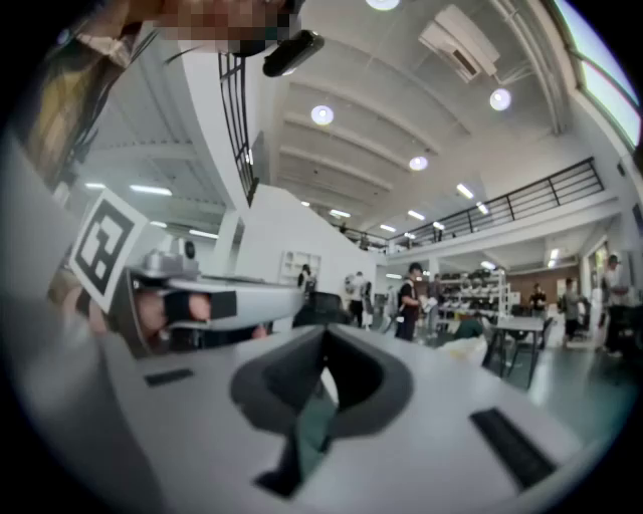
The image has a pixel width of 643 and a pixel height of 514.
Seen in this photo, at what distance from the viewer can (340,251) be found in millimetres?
4221

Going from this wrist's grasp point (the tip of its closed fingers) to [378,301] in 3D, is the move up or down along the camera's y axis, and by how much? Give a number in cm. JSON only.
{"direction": "down", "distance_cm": 202.8}

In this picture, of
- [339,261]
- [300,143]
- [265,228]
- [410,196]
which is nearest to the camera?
[265,228]

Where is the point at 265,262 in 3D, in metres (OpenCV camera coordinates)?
(-1.446, 0.228, 3.477)

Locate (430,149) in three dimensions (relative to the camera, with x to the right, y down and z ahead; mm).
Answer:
(3734, -3726, 4139)

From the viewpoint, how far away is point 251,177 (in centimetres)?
356.2

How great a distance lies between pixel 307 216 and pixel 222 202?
2.206 metres

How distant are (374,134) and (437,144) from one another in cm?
221.6

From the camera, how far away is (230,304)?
9.1cm

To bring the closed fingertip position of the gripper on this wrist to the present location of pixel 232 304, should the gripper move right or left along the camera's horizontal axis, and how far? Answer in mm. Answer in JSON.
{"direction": "left", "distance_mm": 58}

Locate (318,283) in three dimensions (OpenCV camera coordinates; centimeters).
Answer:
(-18.0, 77.9, 379.1)

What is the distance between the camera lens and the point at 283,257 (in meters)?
3.599

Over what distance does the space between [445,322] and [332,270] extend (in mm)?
3657

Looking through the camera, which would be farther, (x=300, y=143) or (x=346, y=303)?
(x=300, y=143)

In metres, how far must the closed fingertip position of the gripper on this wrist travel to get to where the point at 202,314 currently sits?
0.080

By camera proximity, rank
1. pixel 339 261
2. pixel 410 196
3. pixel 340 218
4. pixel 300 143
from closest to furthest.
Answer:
pixel 339 261 < pixel 300 143 < pixel 410 196 < pixel 340 218

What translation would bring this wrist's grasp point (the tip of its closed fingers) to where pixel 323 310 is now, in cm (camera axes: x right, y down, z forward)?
(-1.8, 42.0, 108.4)

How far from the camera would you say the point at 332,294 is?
4.079 feet

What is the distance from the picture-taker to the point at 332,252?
4.118 metres

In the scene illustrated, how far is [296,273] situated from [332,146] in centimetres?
478.7

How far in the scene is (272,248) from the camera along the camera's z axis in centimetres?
360.1

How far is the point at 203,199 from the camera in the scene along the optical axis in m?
2.924

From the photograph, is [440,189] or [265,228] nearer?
[265,228]

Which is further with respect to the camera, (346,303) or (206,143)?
(346,303)

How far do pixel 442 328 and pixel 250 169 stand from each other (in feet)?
22.300

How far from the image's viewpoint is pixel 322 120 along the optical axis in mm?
3007

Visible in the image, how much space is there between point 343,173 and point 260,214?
4.134m
